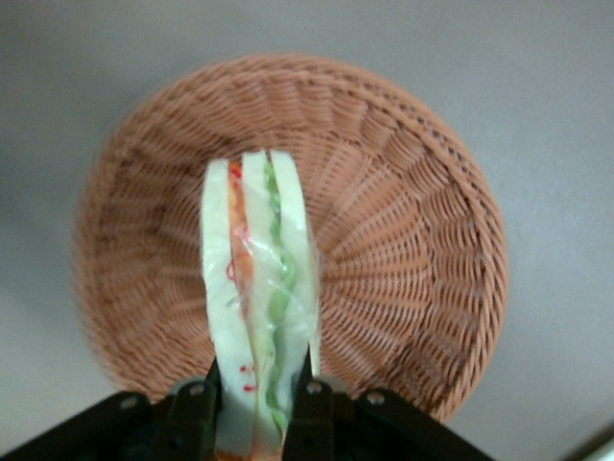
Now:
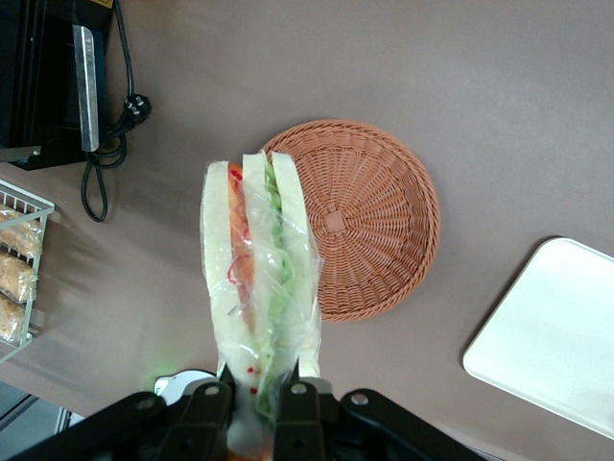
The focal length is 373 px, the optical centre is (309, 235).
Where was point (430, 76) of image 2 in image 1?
[548, 46]
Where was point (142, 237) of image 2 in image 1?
out of view
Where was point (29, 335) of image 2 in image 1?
out of view
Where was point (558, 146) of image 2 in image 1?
out of view
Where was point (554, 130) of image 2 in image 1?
out of view
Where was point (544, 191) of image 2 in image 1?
out of view
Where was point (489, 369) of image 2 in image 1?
out of view
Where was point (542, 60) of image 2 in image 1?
out of view
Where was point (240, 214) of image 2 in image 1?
moved
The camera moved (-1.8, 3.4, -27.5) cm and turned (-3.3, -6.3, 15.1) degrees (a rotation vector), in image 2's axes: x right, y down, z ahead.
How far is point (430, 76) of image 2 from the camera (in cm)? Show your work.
In image 1: (548, 46)
Lens distortion: small
Corrected for the turn = (548, 46) rotated by (3.3, 6.3, -15.1) degrees = (551, -66)
Disparity in y = -66 − 76 = -142 px
Pixels from centre = -66 − 235 = -301 px
Depth = (focal length × move down − pixels from centre × move ahead) / disparity = (373 × 3.4 − (-301) × (-27.5)) / (-142) = (1268.2 − 8277.5) / (-142) = -7009.3 / (-142) = 49.4 cm
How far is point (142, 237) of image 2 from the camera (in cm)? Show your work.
In image 1: out of view, so can't triangulate
Depth ≈ 64.5 cm
